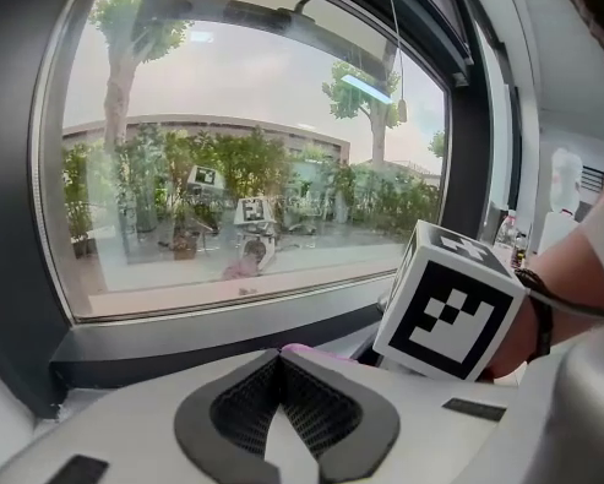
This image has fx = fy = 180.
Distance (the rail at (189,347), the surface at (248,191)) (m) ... 0.221
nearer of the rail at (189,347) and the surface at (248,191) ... rail at (189,347)
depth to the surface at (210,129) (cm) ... 21.4
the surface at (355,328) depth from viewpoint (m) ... 0.299
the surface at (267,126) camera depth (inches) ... 9.9
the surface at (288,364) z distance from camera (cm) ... 8.5
